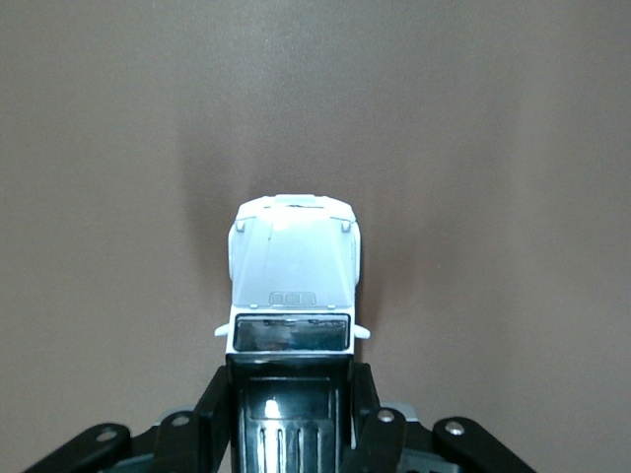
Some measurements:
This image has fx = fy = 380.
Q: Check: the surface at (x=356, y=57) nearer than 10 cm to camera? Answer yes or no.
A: No.
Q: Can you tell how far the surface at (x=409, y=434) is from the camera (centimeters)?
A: ~11.4 cm.
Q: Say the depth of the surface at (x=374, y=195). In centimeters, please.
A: ~16.3 cm.
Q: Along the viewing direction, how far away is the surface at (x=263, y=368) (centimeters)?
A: ~13.2 cm.
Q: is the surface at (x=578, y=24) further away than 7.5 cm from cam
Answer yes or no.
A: Yes.
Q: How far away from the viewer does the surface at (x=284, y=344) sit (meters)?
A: ~0.135 m.
